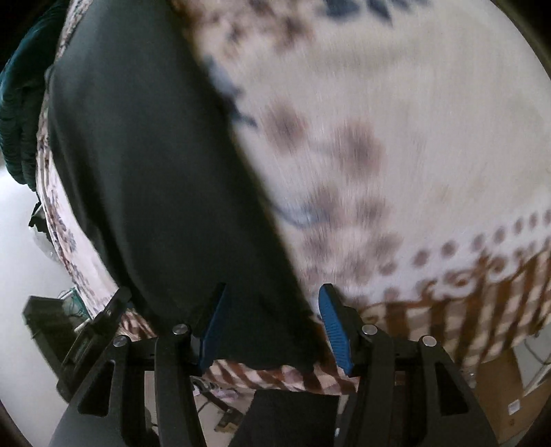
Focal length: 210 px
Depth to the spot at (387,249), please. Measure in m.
0.107 meters
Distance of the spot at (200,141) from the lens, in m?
0.125 meters
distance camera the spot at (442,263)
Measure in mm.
98 millimeters
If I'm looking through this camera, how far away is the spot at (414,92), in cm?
6.8 centimeters
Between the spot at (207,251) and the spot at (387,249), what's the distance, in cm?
12.9 centimeters
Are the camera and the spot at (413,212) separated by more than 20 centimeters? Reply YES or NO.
NO
